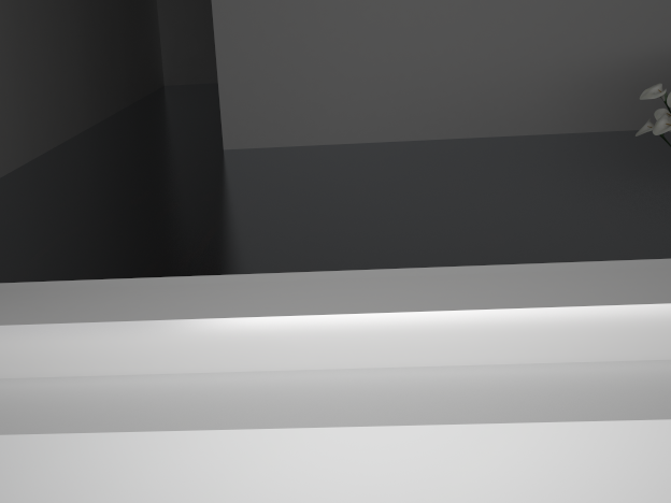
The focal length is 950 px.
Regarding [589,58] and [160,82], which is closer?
[589,58]

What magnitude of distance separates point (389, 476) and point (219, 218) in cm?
366

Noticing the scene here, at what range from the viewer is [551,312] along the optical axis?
0.98m

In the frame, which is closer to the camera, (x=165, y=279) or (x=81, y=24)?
(x=165, y=279)

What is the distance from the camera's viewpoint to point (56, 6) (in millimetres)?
7310

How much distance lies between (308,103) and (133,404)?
228 inches

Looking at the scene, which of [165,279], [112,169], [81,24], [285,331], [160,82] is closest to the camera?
[285,331]

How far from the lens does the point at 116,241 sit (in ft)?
15.3

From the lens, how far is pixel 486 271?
4.18 feet

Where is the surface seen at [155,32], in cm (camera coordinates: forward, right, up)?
(1031, -201, 243)

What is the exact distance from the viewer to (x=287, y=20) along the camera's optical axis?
254 inches

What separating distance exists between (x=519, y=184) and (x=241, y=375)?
4445mm

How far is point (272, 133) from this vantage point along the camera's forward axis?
6710 millimetres

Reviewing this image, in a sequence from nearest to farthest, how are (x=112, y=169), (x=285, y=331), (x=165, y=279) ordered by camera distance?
(x=285, y=331)
(x=165, y=279)
(x=112, y=169)

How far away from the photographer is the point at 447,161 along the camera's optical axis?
5944 mm

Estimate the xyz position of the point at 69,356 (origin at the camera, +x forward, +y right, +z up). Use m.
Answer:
(1.02, -0.28, -0.11)

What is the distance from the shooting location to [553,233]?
4.36 metres

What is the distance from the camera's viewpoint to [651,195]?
16.1 ft

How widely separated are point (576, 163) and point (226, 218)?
217cm

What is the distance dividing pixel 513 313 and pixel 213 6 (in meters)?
5.85

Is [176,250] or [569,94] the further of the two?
[569,94]

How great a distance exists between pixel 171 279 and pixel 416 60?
5.41 metres

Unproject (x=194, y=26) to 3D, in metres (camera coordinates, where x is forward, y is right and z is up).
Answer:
(10.45, -1.60, 2.53)
